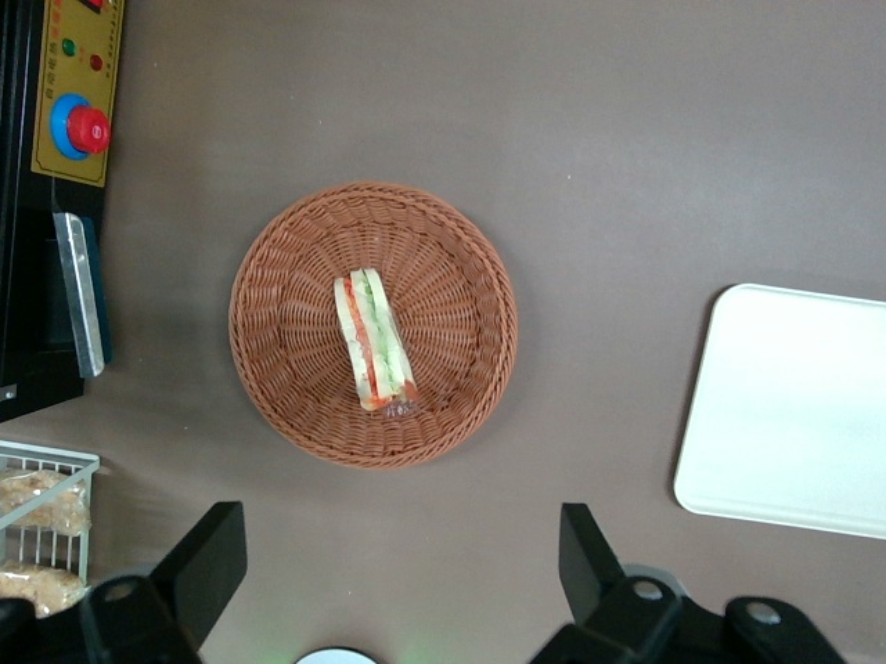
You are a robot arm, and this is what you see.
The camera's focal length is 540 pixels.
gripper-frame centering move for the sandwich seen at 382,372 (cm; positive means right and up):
[-4, -3]
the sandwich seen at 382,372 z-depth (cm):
49
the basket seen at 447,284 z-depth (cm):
57
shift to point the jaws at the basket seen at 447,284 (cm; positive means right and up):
[2, 4]
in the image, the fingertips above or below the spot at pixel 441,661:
above
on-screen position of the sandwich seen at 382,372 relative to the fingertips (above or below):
above
